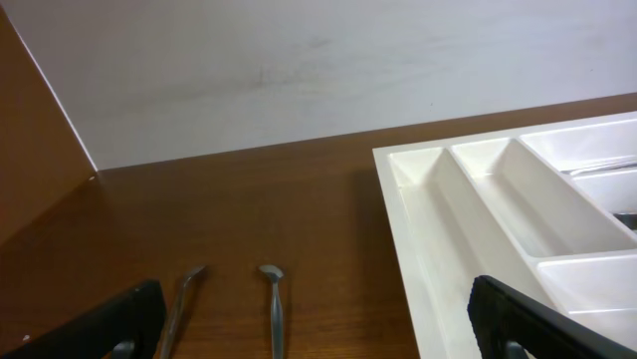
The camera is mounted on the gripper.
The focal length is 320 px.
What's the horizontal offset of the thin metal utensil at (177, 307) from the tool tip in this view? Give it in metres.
Estimate: 0.139 metres left.
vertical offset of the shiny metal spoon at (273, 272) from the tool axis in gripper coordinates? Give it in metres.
For the arm to point straight at the shiny metal spoon at (273, 272), its up/down shift in the gripper frame is 0.159 metres down.
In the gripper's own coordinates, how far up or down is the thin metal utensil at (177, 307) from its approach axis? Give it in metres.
For the arm to point straight at the thin metal utensil at (177, 307), its up/down shift in the gripper frame is 0.179 metres down.
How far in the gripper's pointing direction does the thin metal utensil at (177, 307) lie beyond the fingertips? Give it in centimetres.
That'd be 15.7 centimetres.
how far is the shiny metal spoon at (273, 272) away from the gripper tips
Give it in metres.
About 0.249 metres from the shiny metal spoon at (273, 272).
